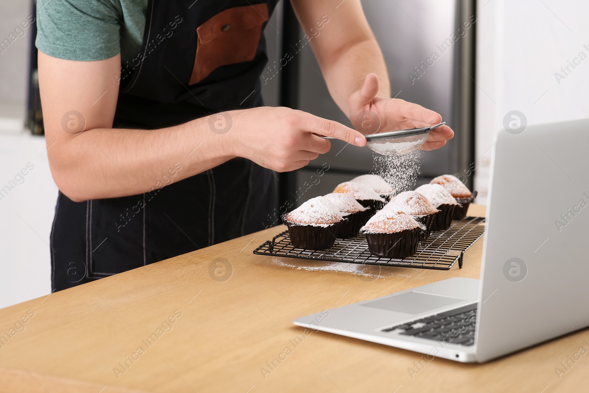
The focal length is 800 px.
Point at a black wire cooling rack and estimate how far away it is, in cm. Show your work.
Pixel: (360, 254)
Edge pixels: (254, 252), (482, 234)
Apparent size = √((482 − 254)² + (252 − 234)²) = 229 px
Real size ≈ 30.8 cm
Depth = focal length × real size / apparent size = 800 × 30.8 / 229 = 107.6 cm
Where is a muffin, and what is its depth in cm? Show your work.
Pixel: (392, 234)
Edge pixels: (361, 230), (419, 238)
Apparent size = √((419 − 361)² + (238 − 230)²) = 59 px
Real size ≈ 7.6 cm
Depth = focal length × real size / apparent size = 800 × 7.6 / 59 = 103.1 cm
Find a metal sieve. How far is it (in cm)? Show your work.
Pixel: (399, 141)
Edge pixels: (323, 137), (444, 123)
Apparent size = √((444 − 323)² + (137 − 123)²) = 122 px
Real size ≈ 15.6 cm
Depth = focal length × real size / apparent size = 800 × 15.6 / 122 = 102.3 cm
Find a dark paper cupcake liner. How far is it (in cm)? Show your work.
Pixel: (311, 234)
Edge pixels: (288, 232), (335, 237)
Apparent size = √((335 − 288)² + (237 − 232)²) = 47 px
Real size ≈ 6.3 cm
Depth = focal length × real size / apparent size = 800 × 6.3 / 47 = 107.2 cm
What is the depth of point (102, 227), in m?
1.190
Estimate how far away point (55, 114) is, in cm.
107.1
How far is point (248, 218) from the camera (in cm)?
137.1
